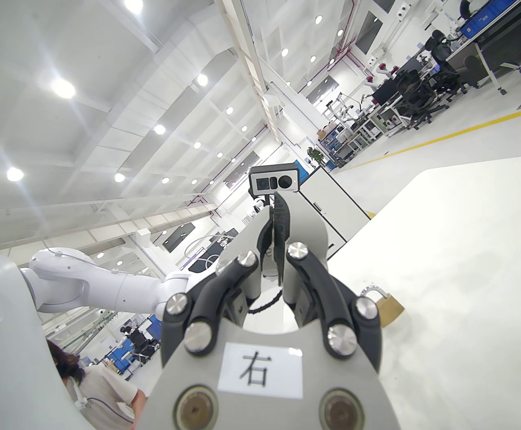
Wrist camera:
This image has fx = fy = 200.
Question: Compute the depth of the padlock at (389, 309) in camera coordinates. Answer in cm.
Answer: That's 28.1 centimetres.

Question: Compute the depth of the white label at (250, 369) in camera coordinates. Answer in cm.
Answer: That's 5.6 centimetres.

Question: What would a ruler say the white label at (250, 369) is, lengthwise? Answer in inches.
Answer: Estimated 1.0 inches.

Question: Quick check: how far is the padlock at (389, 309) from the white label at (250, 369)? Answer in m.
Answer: About 0.310 metres.

